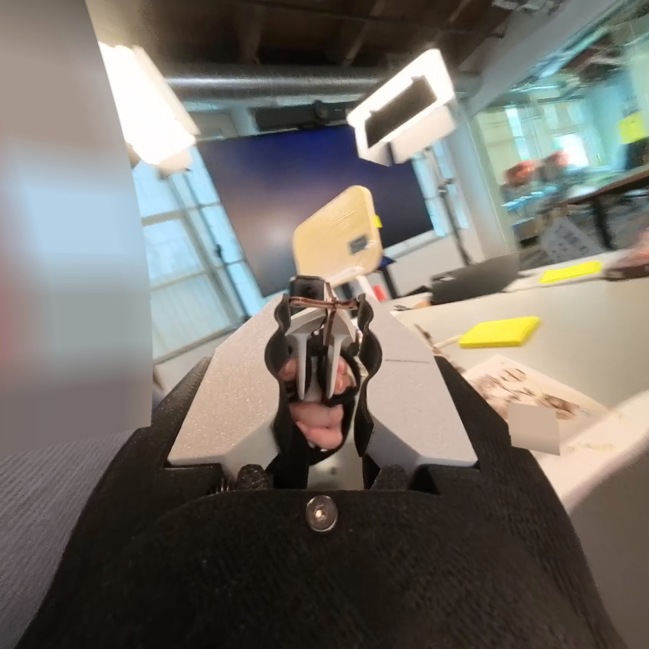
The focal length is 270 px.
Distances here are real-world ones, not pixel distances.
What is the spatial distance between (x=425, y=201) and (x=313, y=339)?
251.2 cm

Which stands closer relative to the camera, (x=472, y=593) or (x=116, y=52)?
(x=472, y=593)

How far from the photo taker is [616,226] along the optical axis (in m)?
3.613

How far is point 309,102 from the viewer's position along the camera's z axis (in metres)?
3.007

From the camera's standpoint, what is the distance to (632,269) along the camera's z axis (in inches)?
14.95

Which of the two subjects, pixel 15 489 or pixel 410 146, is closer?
pixel 15 489

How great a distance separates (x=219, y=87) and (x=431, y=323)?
9.632 feet

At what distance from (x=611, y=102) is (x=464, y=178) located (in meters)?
2.476

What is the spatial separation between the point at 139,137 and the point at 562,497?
1.382m

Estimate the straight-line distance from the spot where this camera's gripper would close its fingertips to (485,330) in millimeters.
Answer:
352

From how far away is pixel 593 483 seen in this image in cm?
15.6

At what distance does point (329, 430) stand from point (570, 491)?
6.16 inches

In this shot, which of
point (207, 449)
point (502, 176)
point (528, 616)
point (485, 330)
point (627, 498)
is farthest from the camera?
point (502, 176)

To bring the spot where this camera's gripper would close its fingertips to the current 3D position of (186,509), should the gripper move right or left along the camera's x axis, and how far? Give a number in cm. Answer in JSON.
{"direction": "left", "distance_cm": 2.6}

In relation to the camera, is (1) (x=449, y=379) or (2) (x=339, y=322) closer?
(1) (x=449, y=379)

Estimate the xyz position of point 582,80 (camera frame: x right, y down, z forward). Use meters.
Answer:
(4.463, -4.223, 4.708)

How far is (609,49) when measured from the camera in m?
4.144

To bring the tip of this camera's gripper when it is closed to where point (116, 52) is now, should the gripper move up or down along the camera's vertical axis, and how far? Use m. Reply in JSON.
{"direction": "up", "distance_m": 0.788}

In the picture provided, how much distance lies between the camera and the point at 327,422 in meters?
0.226

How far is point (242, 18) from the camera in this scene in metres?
2.406

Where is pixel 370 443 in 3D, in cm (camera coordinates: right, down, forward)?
(1.2, 3.2, 7.2)

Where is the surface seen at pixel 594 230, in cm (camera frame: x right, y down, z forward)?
(415.1, -144.6, 418.2)

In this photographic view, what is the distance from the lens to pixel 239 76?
2.409m

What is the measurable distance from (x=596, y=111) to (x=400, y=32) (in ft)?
13.376

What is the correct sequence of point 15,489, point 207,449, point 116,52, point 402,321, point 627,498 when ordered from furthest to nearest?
point 116,52 → point 402,321 → point 15,489 → point 627,498 → point 207,449

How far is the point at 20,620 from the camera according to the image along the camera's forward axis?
0.143 m

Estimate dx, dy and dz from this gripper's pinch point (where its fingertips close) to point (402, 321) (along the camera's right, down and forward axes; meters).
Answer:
(0.200, 0.005, 0.540)
